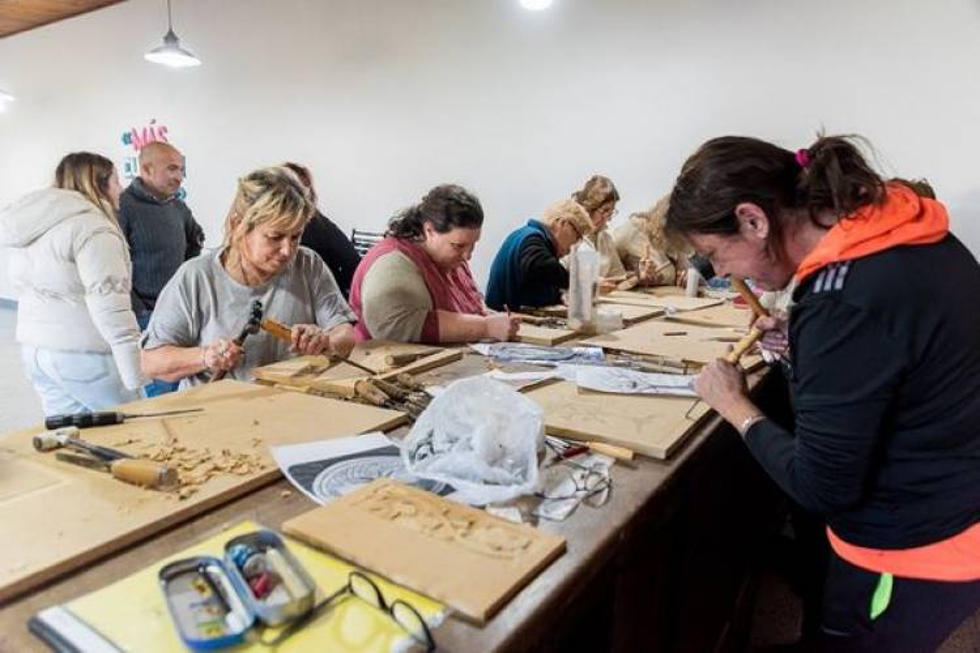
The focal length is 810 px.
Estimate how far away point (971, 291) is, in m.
1.078
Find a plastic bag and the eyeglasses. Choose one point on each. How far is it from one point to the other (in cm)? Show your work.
Plastic bag: at (478, 442), depth: about 112.7 cm
Eyeglasses: at (575, 481), depth: about 112.7 cm
Difference across the image: about 14.6 cm
Depth difference = 112.7 - 112.7 = 0.0 cm
Straight-line distance = sqrt(difference across the image^2 + depth difference^2) = sqrt(14.6^2 + 0.0^2) = 14.6 cm
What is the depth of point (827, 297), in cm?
104.8
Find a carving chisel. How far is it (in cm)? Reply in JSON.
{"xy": [103, 418], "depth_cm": 128.1}
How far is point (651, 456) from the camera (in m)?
1.228
